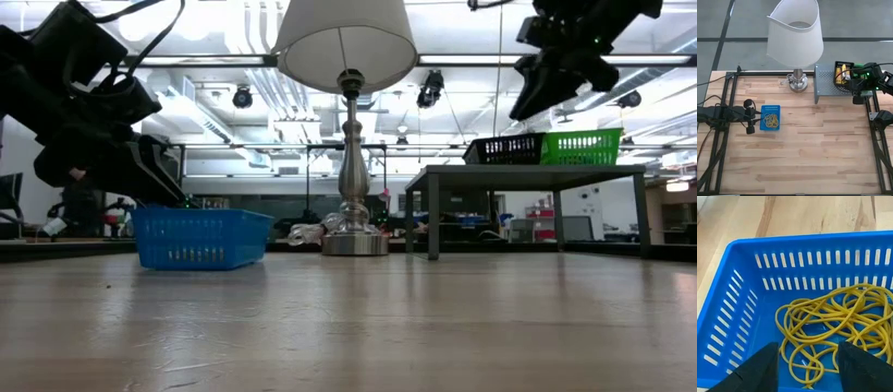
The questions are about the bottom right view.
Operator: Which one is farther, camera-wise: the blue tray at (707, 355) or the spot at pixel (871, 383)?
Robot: the blue tray at (707, 355)
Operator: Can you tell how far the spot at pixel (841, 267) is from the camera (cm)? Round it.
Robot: 19 cm
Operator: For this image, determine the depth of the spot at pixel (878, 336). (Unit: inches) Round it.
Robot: 7 in
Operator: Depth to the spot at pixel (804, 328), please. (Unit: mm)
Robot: 194 mm
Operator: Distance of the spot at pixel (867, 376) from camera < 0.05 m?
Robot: no
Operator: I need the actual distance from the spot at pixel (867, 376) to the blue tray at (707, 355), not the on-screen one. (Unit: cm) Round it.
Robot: 11 cm
